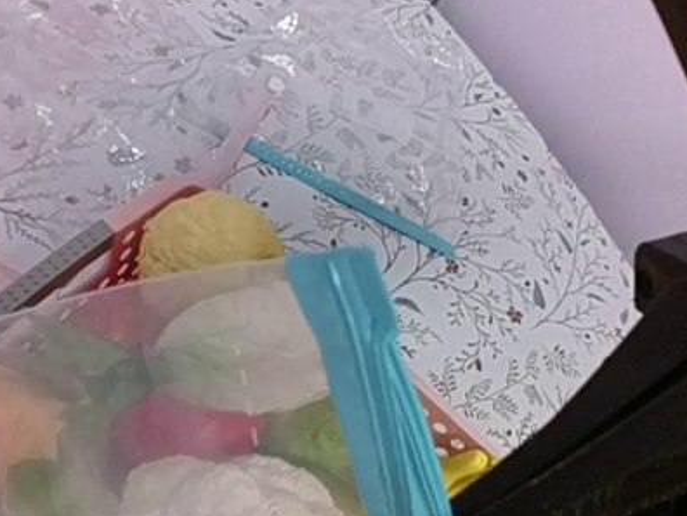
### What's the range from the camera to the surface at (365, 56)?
63.1 cm

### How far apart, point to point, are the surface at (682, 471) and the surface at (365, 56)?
61.0 cm

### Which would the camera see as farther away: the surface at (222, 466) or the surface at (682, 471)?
the surface at (222, 466)

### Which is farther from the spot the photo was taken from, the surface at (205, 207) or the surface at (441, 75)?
the surface at (441, 75)

